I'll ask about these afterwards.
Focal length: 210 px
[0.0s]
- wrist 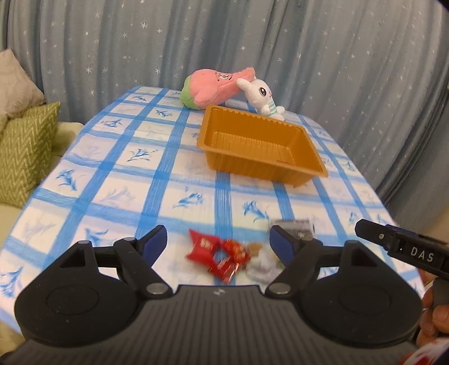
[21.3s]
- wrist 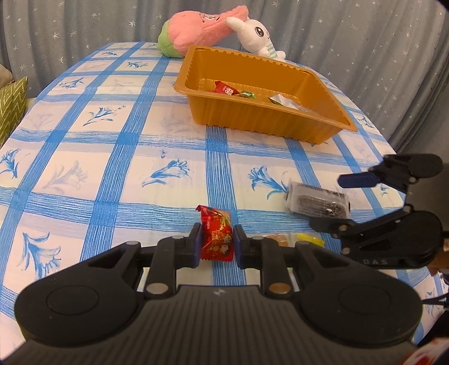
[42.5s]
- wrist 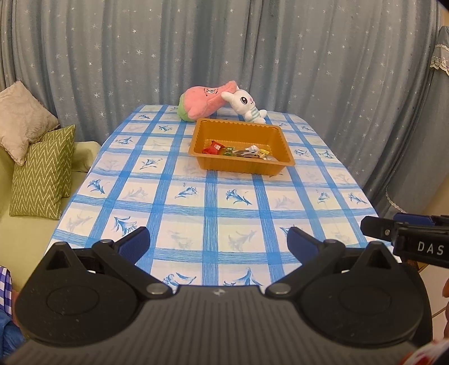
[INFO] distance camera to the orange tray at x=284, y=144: 57.6 cm
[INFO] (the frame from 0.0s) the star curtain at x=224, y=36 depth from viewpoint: 75.1 cm
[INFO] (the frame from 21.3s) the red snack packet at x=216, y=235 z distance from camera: 14.1 cm
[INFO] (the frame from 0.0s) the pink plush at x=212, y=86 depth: 58.3 cm
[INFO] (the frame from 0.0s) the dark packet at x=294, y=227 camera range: 31.4 cm
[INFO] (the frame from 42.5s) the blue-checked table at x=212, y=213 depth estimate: 44.1 cm
